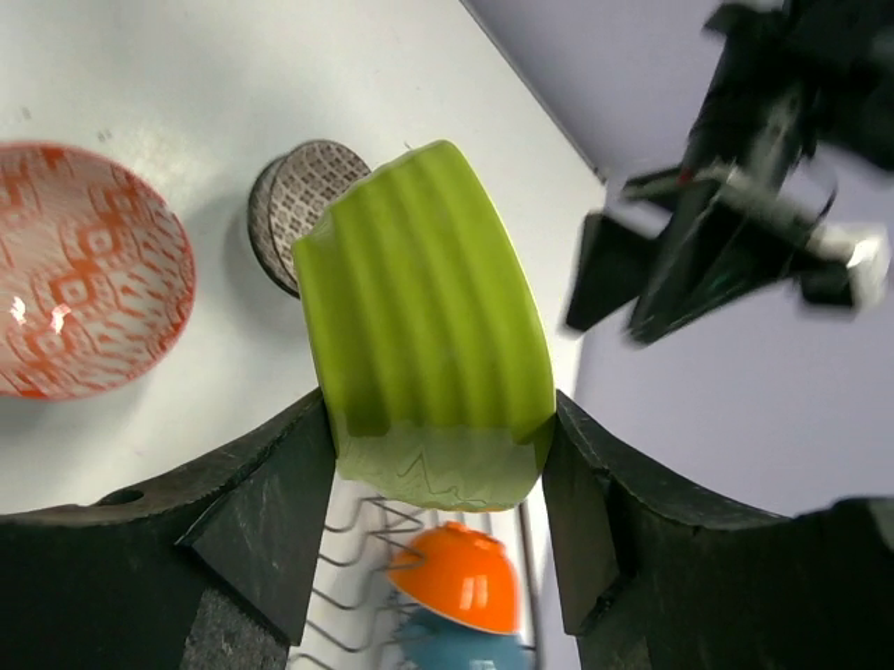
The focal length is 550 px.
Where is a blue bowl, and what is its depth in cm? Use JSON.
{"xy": [436, 642], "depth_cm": 41.8}
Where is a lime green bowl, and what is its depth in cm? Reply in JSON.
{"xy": [426, 331], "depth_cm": 12.0}
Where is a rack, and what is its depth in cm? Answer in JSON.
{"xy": [355, 613], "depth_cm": 47.1}
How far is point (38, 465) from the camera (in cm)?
31.6
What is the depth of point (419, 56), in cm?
58.4
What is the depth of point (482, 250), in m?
0.126
